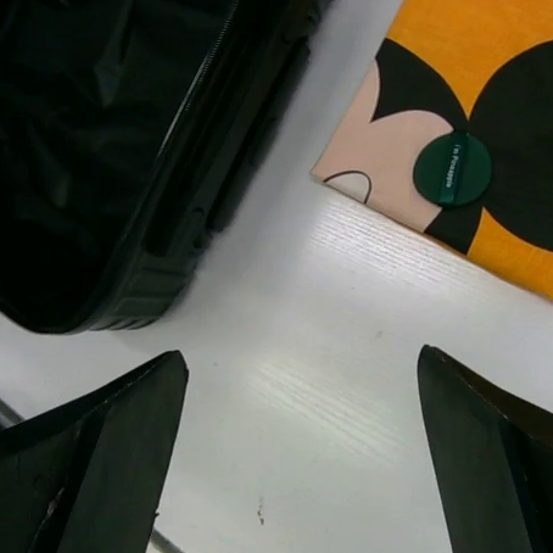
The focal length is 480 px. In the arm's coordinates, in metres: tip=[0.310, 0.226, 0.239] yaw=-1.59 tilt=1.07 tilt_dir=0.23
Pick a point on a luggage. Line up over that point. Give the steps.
Luggage: pixel (100, 128)
Going straight down, the gripper lands at: (434, 361)
Gap right in the image ≈ -0.295 m
Gap up in the image ≈ 0.221 m
Image right, in the arm's axes = (cos(yaw), sin(yaw)) = (cos(-1.59), sin(-1.59)) = (-0.019, -1.000)
Image up, in the arm's axes = (-sin(yaw), cos(yaw)) = (1.000, -0.019)
Move = gap right × image right + gap up × image up = -0.295 × (-0.019, -1.000) + 0.221 × (1.000, -0.019) = (0.227, 0.291) m
Goal = tip + move = (0.310, 0.226) + (0.227, 0.291) = (0.537, 0.517) m
Length of the move = √(0.227² + 0.291²) = 0.369 m
Lined up already (within 0.02 m)? 0.369 ≥ 0.02, so no
